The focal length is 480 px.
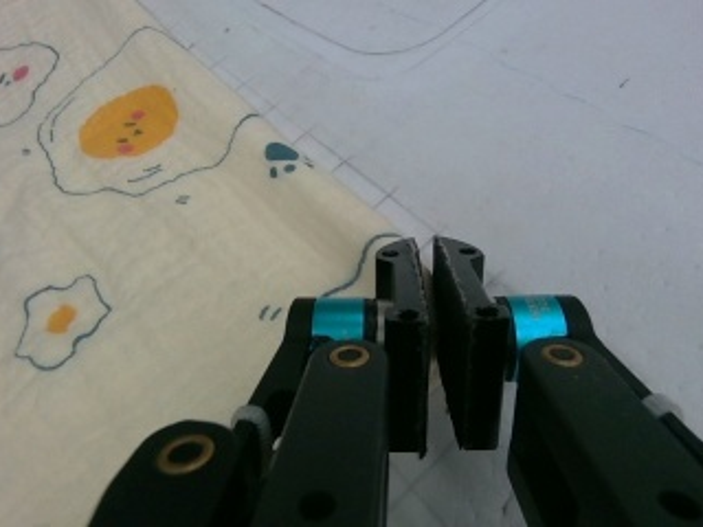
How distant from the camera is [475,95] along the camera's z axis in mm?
145

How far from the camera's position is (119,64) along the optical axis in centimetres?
20.1

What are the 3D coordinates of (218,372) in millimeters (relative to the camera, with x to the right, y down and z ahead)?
(-29, 24, 107)

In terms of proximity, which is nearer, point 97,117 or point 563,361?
point 563,361

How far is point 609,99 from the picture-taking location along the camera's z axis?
0.132m

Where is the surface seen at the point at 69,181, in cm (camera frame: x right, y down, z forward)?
(-10.0, -2.9, 17.4)

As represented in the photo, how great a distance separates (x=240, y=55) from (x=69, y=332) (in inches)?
4.52

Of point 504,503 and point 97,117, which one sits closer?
point 504,503

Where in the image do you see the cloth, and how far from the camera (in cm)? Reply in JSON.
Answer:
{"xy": [108, 253], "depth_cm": 15.2}

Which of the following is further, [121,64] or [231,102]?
[121,64]

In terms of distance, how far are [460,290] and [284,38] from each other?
0.141 meters

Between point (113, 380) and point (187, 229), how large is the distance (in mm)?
48

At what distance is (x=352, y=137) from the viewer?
0.150 m

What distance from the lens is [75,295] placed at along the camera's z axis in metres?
0.148

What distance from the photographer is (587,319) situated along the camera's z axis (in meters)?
0.077

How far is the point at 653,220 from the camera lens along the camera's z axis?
0.113 m

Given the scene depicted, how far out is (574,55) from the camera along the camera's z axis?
0.143m

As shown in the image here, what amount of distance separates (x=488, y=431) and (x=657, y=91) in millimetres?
111
